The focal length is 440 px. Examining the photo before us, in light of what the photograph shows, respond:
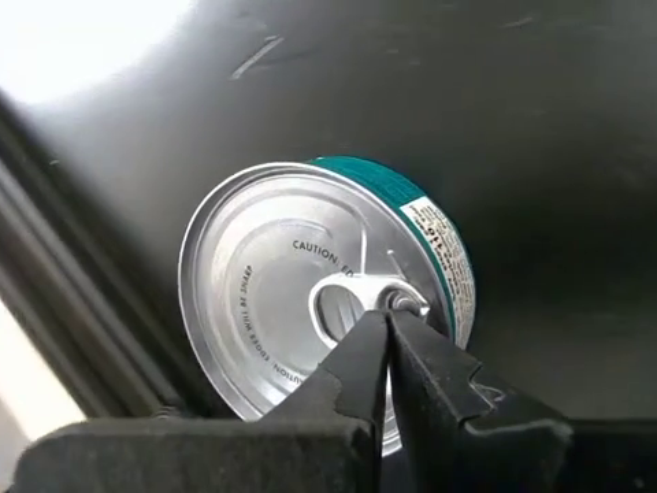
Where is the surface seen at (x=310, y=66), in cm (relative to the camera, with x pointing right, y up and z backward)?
(-0.5, 5.5, -13.5)

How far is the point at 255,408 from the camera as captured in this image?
0.136 m

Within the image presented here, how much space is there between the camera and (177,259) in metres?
0.186

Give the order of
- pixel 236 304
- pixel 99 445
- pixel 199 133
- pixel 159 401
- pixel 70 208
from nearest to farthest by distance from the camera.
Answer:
pixel 99 445
pixel 236 304
pixel 199 133
pixel 159 401
pixel 70 208

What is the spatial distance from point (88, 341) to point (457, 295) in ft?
0.587

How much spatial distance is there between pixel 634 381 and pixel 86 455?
0.125 metres

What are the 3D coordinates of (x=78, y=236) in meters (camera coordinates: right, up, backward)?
(-0.113, 0.005, -0.206)

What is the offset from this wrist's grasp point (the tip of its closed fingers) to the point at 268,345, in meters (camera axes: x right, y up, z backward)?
(-0.032, -0.009, -0.022)

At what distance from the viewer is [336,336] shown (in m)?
0.121

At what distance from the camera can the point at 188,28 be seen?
0.506 feet

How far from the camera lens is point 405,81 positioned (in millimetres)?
122

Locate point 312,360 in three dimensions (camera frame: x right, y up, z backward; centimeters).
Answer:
(-0.4, -3.2, -12.5)

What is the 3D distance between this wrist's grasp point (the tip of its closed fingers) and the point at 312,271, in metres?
0.026

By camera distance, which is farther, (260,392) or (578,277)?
(260,392)

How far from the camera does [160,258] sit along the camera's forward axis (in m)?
0.191

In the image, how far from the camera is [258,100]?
147 millimetres

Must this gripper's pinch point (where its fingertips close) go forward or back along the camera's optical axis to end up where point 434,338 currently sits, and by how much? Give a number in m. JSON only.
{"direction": "back", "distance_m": 0.024}

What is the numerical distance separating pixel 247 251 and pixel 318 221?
1.00 inches

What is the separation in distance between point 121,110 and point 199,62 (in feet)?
0.153

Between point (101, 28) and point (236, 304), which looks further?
point (101, 28)

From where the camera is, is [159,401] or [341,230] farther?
[159,401]

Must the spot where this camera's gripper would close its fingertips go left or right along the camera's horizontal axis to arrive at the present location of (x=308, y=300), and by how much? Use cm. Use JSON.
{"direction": "left", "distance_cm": 2.0}

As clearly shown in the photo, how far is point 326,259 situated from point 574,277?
0.212ft

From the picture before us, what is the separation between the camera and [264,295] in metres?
0.129

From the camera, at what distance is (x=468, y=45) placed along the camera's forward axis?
11.2 cm

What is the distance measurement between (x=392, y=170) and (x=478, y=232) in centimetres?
3.0

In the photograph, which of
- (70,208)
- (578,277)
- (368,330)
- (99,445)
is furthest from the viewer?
(70,208)
